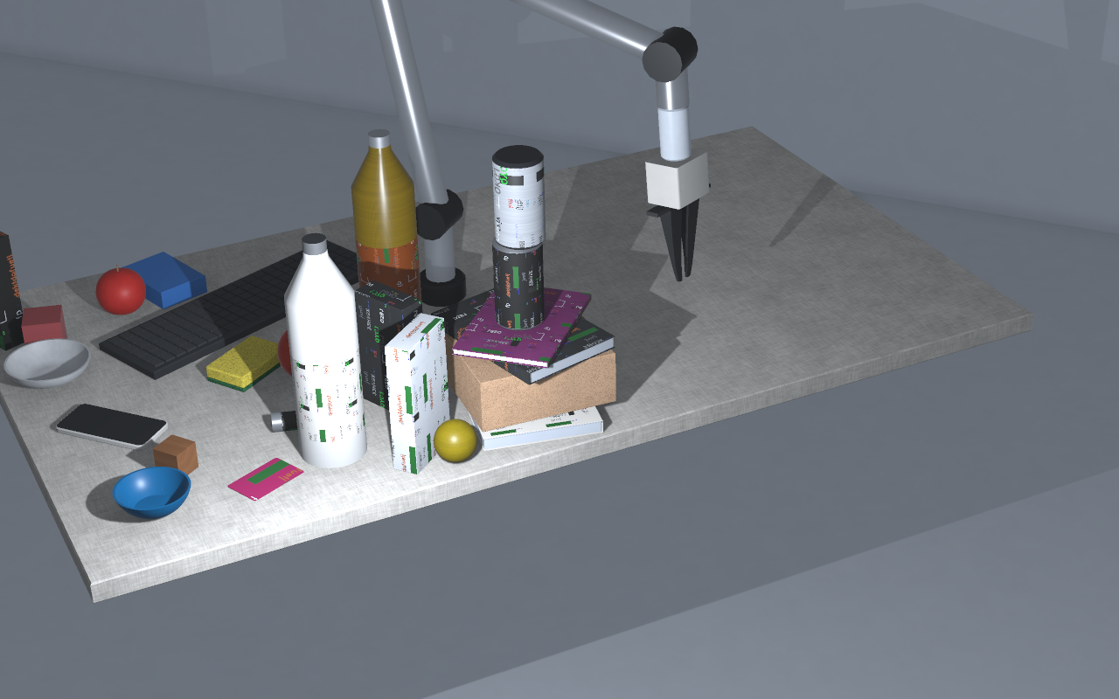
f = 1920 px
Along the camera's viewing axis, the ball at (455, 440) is 2.46 m out.
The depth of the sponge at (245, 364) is 2.67 m.
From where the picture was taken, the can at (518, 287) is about 2.51 m away.
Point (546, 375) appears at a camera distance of 2.49 m.
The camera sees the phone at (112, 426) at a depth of 2.57 m.
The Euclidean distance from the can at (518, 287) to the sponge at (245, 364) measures 0.43 m.
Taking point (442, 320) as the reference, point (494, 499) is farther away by 1.63 m.
